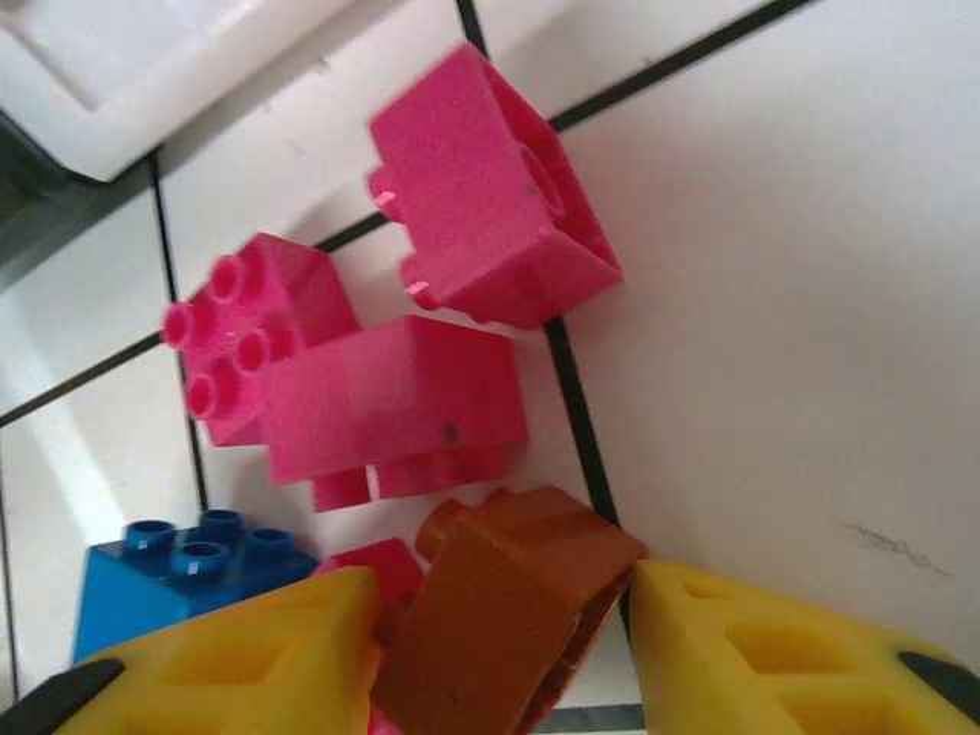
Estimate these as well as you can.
**Is the blue lego brick at [164, 574]'s pixel column index in the image higher than the pink lego at [481, 184]'s? Return JSON.**
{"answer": "no"}

**Which piece, right or left, would the blue lego brick at [164, 574] land in if the picture were sliced top to bottom at a point between the pink lego at [481, 184] and the blue lego brick at [164, 574]? Return JSON.**
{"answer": "left"}

